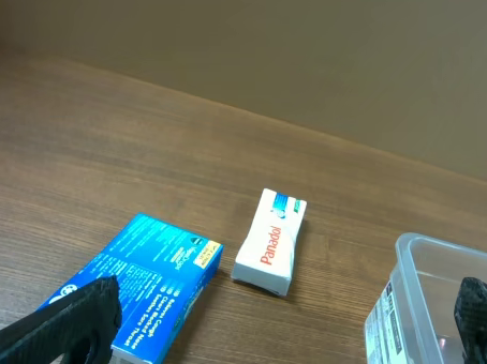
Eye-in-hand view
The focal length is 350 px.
the blue box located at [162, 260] camera distance (inches):
10.2
lateral move to align with the blue box (inches; positive means right):
-3.7
